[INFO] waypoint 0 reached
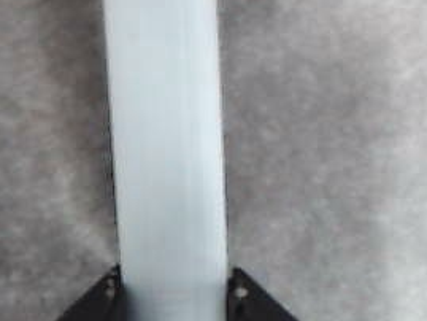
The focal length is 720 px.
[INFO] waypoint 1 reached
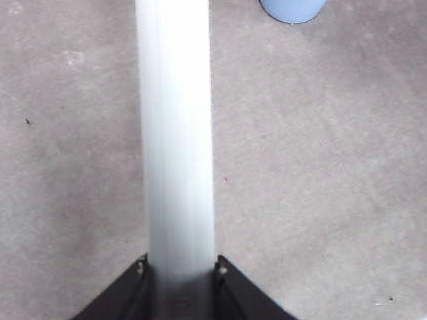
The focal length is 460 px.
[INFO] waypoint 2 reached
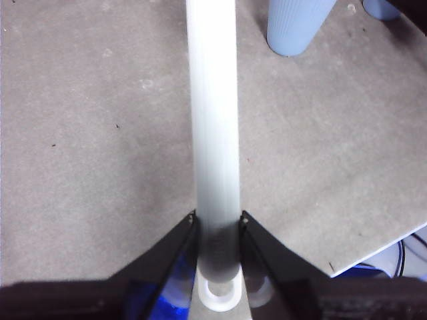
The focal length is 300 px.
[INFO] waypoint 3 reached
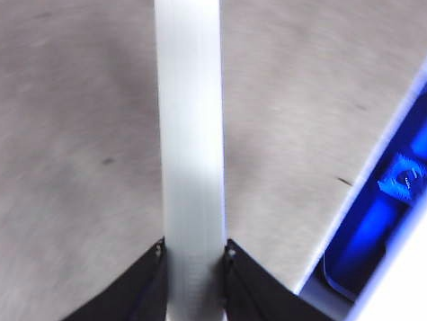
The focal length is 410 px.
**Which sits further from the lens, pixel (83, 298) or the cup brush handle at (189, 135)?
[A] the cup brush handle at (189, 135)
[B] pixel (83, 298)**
B

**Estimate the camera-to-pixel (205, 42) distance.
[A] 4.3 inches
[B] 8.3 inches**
A

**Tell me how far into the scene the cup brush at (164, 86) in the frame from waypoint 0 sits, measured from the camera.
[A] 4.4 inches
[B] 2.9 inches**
A

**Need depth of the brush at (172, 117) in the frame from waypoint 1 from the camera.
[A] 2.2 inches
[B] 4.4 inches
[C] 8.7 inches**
B

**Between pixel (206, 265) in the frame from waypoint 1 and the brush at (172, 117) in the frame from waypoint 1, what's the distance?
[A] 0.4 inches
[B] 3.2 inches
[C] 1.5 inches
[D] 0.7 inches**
C

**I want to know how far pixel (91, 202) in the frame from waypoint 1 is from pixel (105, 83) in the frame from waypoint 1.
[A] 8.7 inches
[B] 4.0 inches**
B

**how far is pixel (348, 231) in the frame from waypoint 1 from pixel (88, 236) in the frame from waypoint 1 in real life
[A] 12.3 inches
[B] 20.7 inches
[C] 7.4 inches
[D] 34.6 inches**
C

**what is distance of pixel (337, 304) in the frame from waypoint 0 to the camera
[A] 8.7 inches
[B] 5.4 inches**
B

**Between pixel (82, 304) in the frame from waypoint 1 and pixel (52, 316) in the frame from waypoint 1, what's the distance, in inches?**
0.8 inches

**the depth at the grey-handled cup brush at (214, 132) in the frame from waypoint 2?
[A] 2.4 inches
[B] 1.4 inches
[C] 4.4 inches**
C

